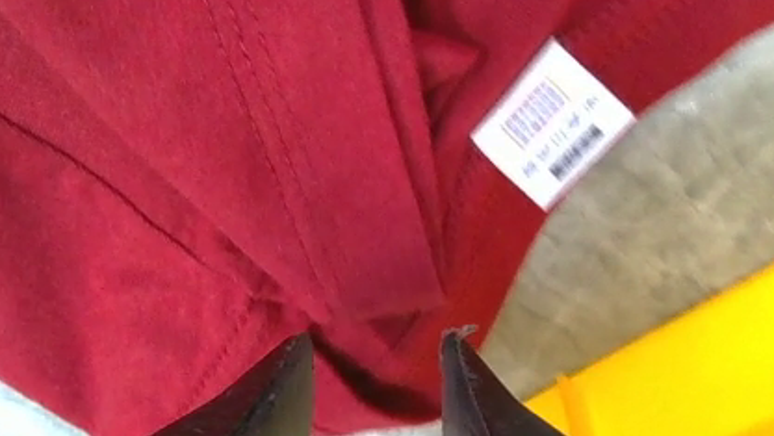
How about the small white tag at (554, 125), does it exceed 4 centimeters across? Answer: No
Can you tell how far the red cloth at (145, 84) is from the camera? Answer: Roughly 13 centimeters from the viewpoint.
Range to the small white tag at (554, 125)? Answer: The camera is 14 centimeters from the small white tag at (554, 125).
